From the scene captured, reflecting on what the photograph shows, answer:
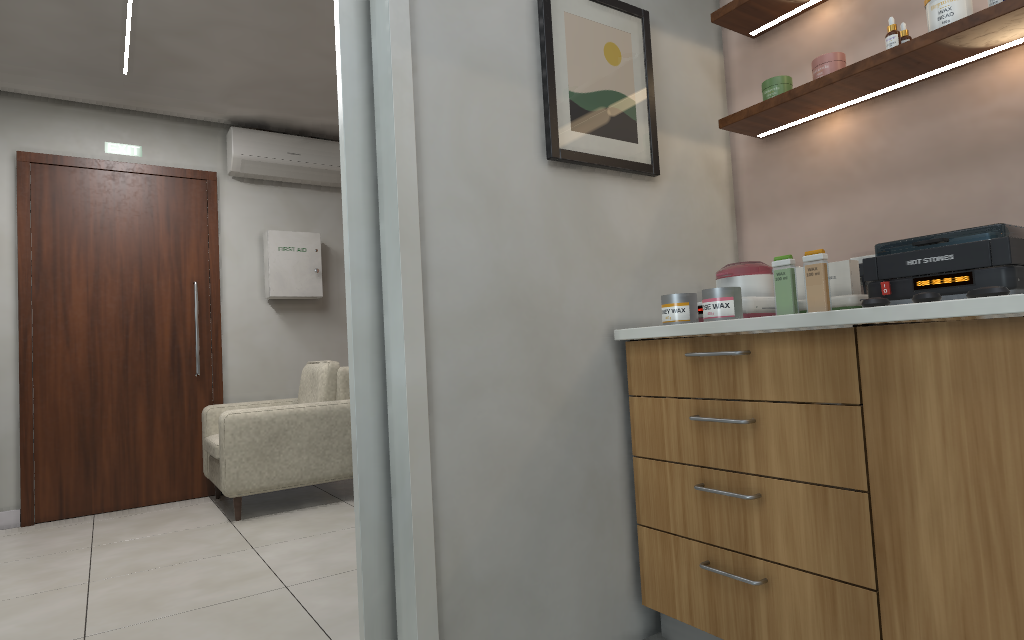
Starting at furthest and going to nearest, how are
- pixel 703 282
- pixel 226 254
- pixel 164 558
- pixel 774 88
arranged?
pixel 226 254
pixel 164 558
pixel 703 282
pixel 774 88

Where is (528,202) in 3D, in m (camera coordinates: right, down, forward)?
(0.044, -0.312, 1.630)

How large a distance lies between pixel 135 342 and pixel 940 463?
4148mm

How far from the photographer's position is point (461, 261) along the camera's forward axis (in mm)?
1504

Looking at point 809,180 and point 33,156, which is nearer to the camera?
point 809,180

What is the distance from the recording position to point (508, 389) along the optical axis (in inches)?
61.09

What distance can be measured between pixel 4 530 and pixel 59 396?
76.3cm

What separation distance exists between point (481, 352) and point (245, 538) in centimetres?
214.7

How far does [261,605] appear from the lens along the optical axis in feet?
7.008

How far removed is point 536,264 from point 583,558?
0.797m

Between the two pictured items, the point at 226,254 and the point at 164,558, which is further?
the point at 226,254

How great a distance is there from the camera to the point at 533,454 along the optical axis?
1.579m

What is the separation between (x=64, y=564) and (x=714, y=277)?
9.879 ft

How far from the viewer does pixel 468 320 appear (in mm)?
1502

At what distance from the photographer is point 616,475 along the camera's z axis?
172.9cm

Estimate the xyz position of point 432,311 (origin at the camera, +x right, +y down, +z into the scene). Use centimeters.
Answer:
(-18.8, -2.0, 145.0)

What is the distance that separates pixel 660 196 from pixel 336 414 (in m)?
2.452

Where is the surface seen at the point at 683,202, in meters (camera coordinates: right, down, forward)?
(0.552, -0.378, 1.973)

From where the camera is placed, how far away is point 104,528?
3.326m

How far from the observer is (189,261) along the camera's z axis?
13.224 feet

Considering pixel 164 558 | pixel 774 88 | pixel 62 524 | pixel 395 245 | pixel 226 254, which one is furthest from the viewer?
pixel 226 254

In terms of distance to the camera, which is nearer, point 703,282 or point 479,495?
point 479,495

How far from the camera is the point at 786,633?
135.2 centimetres
